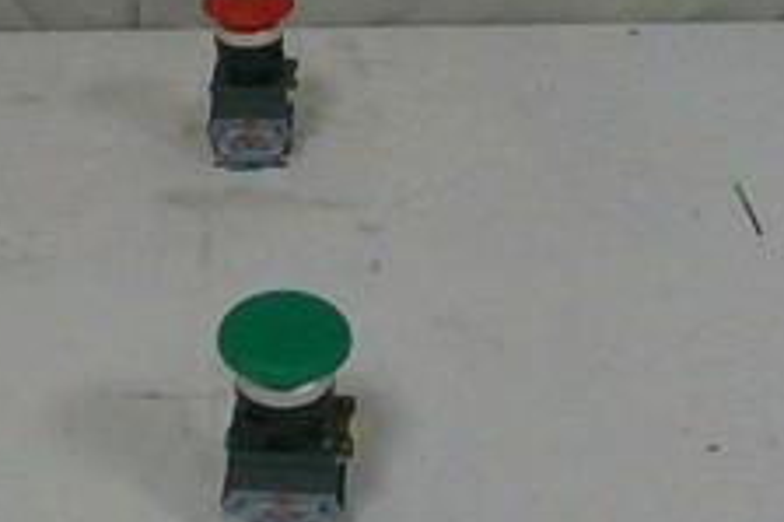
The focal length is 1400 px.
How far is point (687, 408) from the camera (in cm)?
47.6
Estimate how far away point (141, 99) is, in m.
0.664
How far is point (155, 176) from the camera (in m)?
0.607
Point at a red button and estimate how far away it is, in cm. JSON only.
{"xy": [243, 5], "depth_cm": 58.0}
